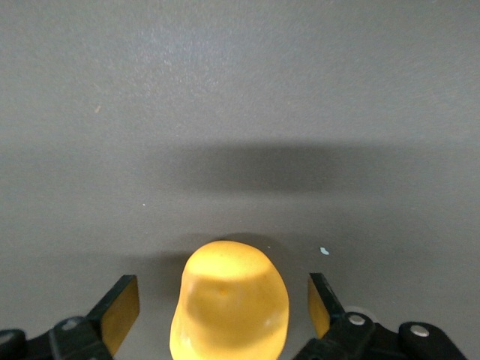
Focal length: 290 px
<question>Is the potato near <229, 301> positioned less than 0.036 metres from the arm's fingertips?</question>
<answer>yep</answer>
